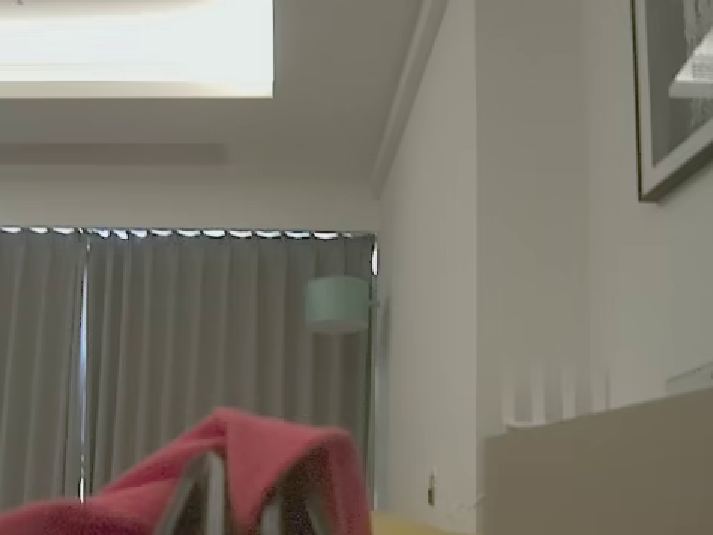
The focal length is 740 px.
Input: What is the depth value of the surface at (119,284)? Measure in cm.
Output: 386 centimetres
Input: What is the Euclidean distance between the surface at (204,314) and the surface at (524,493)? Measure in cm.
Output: 266 centimetres
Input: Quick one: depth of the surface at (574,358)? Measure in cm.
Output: 189 centimetres
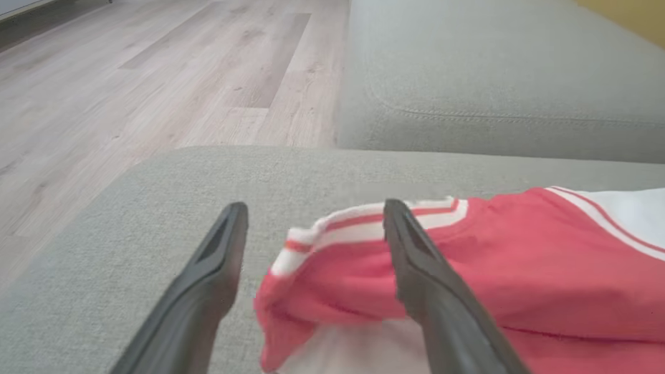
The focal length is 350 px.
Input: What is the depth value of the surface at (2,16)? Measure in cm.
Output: 157 centimetres
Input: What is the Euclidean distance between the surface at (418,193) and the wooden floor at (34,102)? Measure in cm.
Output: 151 centimetres
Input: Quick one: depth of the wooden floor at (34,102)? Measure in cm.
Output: 119 centimetres
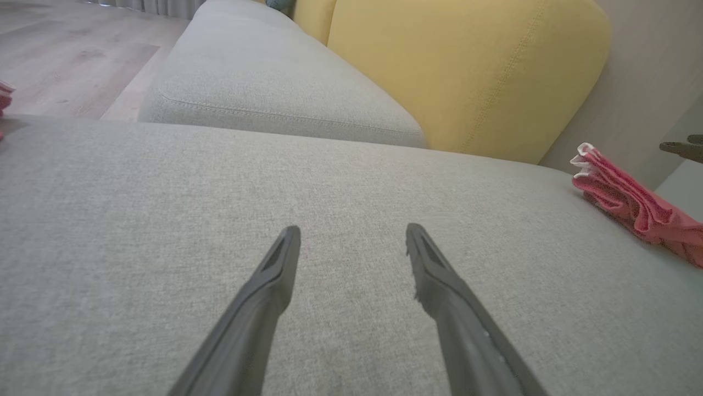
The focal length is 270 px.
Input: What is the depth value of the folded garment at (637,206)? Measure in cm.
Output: 32 centimetres
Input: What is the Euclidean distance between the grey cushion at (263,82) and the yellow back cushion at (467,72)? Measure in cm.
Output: 42 centimetres
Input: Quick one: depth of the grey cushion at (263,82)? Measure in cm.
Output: 48 centimetres
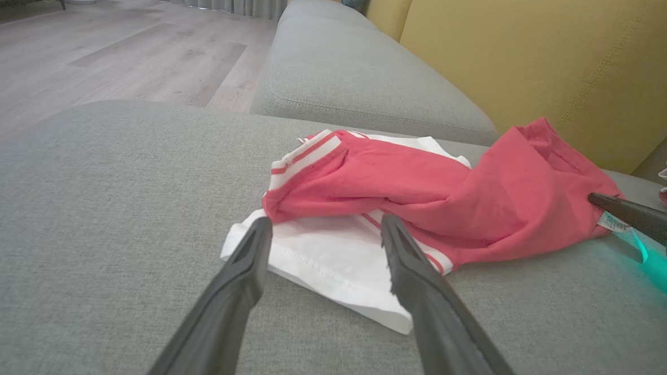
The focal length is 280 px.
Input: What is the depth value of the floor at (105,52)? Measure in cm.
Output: 146 centimetres
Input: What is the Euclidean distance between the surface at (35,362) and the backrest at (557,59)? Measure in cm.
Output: 83 centimetres
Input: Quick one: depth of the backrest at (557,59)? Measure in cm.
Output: 57 centimetres
